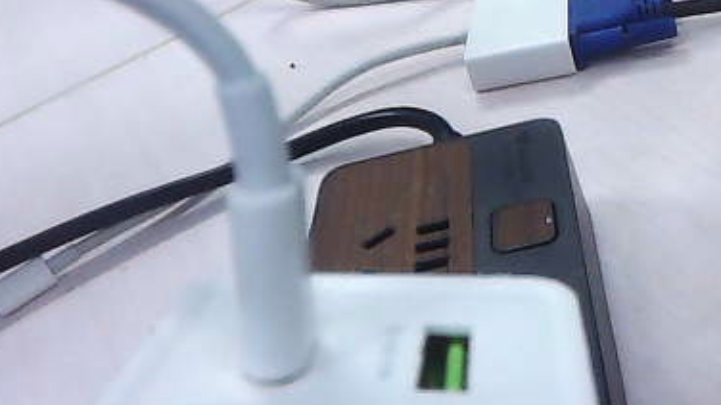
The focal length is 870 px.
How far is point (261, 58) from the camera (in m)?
0.400
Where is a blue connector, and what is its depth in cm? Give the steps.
Position in the image: (614, 22)
Edges: (571, 30), (674, 22)
Span in the image = √((674 − 571)² + (30 − 22)²) = 103 px
Physical span ≈ 3.6 cm
Distance from the camera = focal length × physical span ÷ span in the image = 870 × 3.6 ÷ 103 = 30.4 cm
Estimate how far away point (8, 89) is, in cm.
45.4
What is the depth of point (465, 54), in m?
0.320
